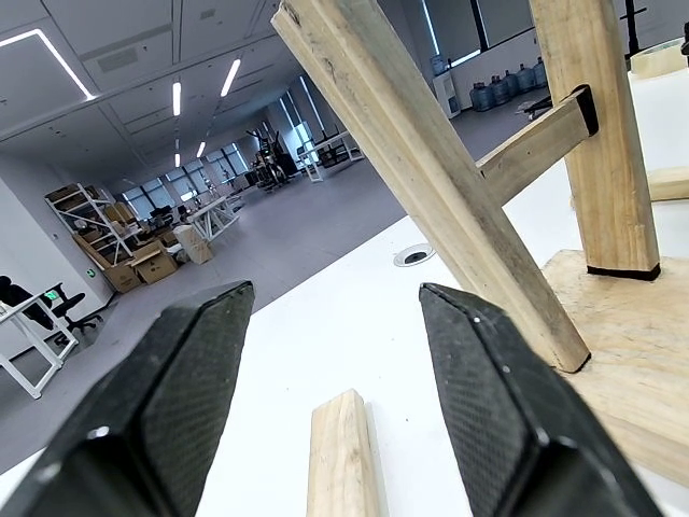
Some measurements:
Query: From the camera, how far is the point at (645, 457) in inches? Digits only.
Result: 5.7
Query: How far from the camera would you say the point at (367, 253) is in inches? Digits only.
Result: 19.9
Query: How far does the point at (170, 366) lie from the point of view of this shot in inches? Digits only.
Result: 2.3
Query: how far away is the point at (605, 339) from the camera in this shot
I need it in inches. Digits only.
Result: 7.2
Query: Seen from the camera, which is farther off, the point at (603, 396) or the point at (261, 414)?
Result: point at (261, 414)
